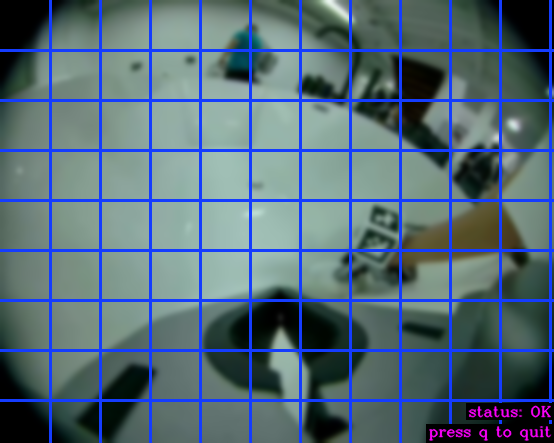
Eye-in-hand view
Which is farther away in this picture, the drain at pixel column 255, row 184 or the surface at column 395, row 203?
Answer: It's the drain at pixel column 255, row 184.
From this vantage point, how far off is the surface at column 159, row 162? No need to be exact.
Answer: Roughly 58 cm.
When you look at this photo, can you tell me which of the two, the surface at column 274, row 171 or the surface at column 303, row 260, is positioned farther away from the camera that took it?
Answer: The surface at column 274, row 171, by depth.
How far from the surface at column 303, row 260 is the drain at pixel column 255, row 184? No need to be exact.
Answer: Around 43 cm.
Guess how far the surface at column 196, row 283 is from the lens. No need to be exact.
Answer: Approximately 32 cm.
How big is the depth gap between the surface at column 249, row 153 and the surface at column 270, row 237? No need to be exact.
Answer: Roughly 36 cm.
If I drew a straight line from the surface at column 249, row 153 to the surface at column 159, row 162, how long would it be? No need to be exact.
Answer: Roughly 56 cm in a straight line.
